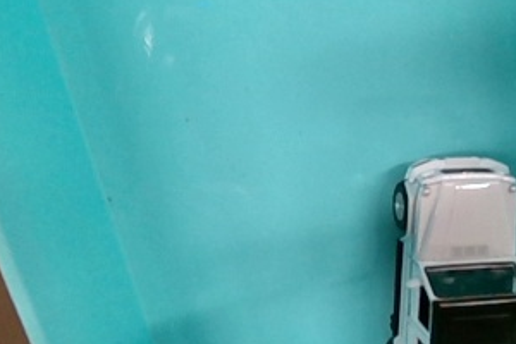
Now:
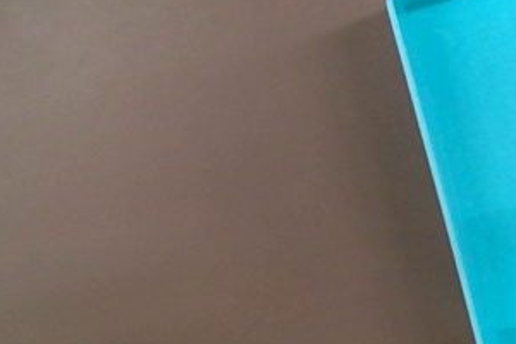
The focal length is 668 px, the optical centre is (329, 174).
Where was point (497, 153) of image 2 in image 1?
[210, 205]
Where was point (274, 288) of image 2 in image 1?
out of view
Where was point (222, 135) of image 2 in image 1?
out of view
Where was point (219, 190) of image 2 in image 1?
out of view
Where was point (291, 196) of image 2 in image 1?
out of view
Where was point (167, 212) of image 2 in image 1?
out of view
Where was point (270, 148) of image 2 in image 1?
out of view
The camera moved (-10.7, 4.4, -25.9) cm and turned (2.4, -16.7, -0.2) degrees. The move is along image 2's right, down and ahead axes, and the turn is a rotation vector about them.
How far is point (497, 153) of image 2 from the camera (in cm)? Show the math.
Match in image 1: (210, 205)
Lens distortion: small
Without the rotation = (210, 205) rotated by (-2.4, 16.7, 0.2) degrees = (406, 233)
Parallax in x = 406 - 497 = -91 px
Pixels from centre = 406 - 329 = 77 px
Depth = (focal length * move right - pixels from centre * move ahead) / parallax = (668 * (-10.7) - 77 * (-25.9)) / (-91) = (-7147.6 - (-1994.3)) / (-91) = -5153.3 / (-91) = 56.6 cm
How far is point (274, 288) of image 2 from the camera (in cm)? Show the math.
Match in image 1: out of view, so can't triangulate
Depth ≈ 60.5 cm
